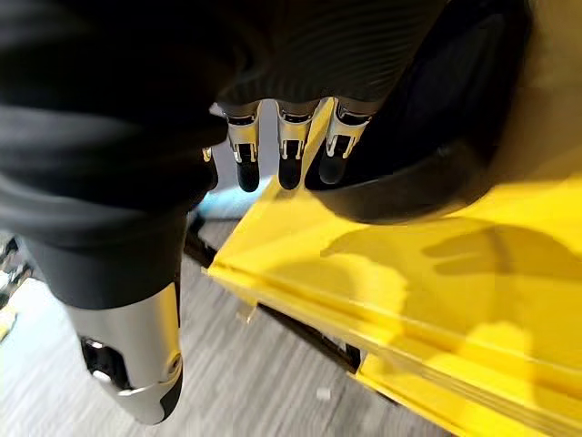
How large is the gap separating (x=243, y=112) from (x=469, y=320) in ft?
0.52

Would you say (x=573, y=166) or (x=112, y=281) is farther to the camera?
(x=573, y=166)

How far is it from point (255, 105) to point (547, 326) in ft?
0.56

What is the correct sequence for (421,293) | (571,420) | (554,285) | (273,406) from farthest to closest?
(273,406) → (421,293) → (554,285) → (571,420)

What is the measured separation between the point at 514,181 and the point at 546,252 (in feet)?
0.18

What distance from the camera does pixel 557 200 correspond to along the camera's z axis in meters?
0.17

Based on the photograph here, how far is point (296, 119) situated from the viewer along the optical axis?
136 millimetres

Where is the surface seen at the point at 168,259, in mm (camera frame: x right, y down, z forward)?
(-25, 6, 67)

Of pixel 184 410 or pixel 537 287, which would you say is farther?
pixel 184 410

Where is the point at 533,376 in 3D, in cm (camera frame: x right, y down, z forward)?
(11.5, 6.4, 12.8)

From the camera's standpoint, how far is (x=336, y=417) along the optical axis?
0.75 metres

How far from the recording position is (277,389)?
0.87m

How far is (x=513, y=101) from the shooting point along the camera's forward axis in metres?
0.21

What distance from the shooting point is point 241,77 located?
6.6 centimetres

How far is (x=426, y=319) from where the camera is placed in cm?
16.9

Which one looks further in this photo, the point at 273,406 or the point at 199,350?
the point at 199,350

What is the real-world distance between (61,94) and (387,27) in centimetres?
6.7

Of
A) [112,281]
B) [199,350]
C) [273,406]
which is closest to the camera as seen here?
[112,281]

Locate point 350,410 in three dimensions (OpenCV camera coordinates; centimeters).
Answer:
(19.2, 46.1, 74.9)

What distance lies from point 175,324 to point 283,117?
10.3 centimetres

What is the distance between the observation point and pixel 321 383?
0.82m

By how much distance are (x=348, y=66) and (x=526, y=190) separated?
0.17 meters

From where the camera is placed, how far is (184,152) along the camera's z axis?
2.19 inches
